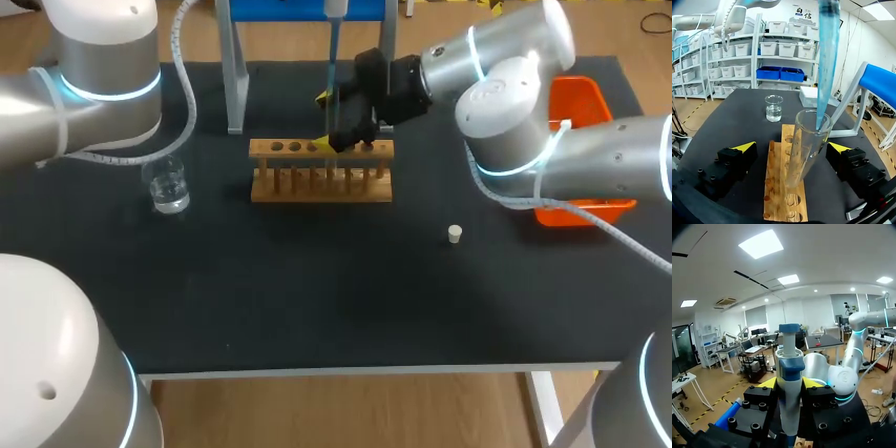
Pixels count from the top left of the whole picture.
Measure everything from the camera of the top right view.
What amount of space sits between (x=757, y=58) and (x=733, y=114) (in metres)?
1.575

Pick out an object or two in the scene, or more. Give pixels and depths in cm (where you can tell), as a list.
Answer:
- test tube (805,149)
- wooden rack (774,186): 16.2 cm

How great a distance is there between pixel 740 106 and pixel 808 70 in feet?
6.722

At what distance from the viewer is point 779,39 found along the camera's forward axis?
164.1 centimetres

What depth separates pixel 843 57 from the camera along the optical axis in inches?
71.92

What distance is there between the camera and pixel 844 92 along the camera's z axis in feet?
7.728

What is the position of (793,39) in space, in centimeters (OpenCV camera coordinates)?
(17.0, -145.2, 159.4)

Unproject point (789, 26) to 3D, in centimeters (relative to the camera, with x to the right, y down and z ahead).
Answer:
(5.1, -143.9, 119.3)

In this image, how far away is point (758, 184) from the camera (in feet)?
0.567

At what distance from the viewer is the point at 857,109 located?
4.597ft

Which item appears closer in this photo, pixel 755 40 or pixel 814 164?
pixel 814 164

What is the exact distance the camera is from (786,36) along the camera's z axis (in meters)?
1.266

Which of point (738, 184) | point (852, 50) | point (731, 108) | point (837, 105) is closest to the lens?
point (738, 184)

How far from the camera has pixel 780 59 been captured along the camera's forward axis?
78.21 inches

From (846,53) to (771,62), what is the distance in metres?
1.866

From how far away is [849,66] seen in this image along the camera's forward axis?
1955 millimetres

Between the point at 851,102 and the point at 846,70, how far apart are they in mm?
950

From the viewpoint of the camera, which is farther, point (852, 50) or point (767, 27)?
point (852, 50)
